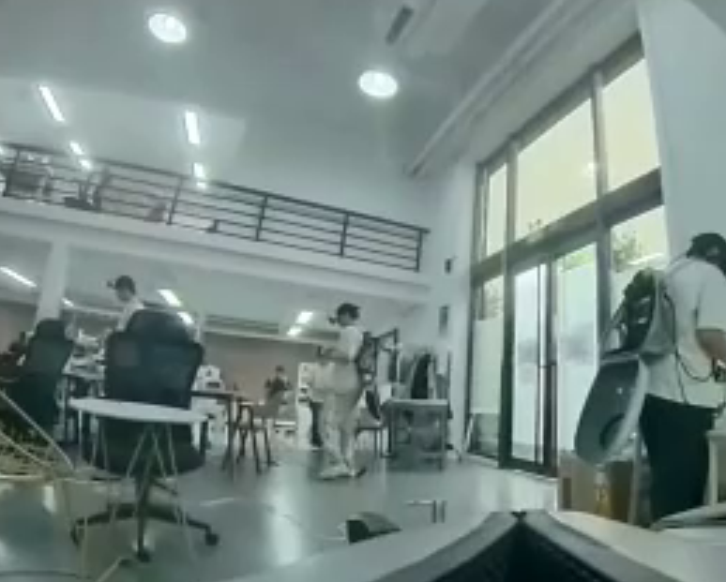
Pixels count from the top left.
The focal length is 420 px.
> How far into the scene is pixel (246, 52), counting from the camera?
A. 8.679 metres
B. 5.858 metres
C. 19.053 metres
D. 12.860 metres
B
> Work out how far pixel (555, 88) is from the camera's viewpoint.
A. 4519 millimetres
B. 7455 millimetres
A
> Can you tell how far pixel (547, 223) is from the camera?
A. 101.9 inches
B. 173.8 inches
B
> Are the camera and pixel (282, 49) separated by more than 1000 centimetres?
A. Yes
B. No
B
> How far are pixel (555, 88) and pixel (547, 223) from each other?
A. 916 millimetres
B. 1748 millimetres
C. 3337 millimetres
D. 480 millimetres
B
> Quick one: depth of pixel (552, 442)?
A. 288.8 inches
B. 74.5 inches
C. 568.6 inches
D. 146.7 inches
D
